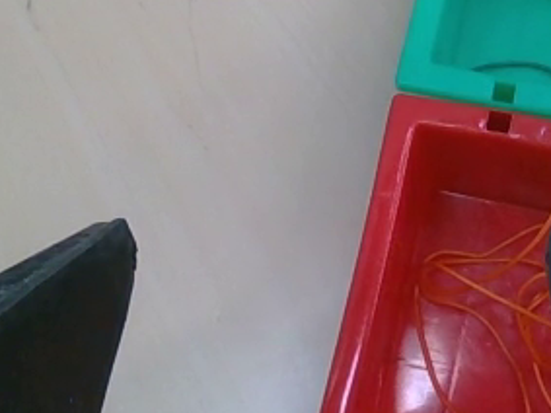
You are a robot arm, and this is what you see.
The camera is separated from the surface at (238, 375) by 30.5 centimetres.
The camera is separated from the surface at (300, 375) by 29.9 centimetres.
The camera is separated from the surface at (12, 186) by 34.7 centimetres.
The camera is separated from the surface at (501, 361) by 28.1 centimetres.
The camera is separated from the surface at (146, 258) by 32.4 centimetres.
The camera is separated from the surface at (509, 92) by 23.3 centimetres.
